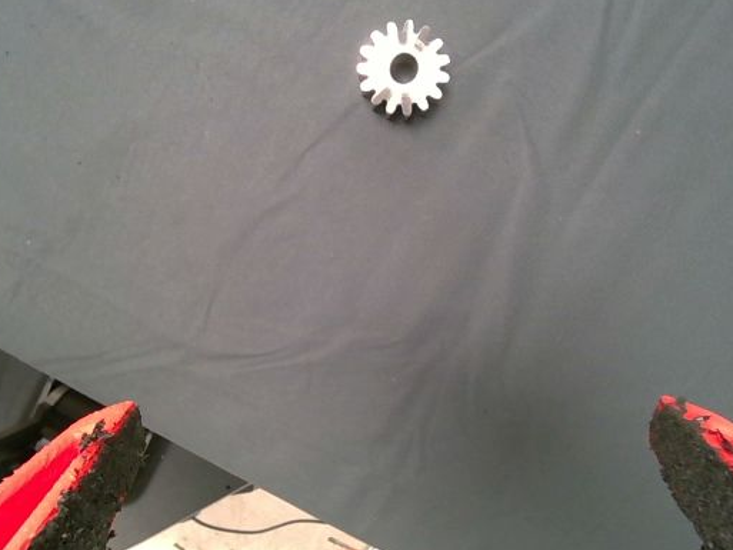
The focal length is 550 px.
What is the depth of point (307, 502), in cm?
38.7
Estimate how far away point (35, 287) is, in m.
0.359
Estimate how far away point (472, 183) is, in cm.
34.4
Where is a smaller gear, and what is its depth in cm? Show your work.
Position in the image: (403, 73)
Endpoints: (374, 31), (429, 99)
Size in pixels = sqrt((429 - 374)**2 + (99 - 31)**2) = 87 px
Actual size ~ 4.9 cm
Depth = focal length * actual size / size in pixels = 550 * 4.9 / 87 = 31.0 cm
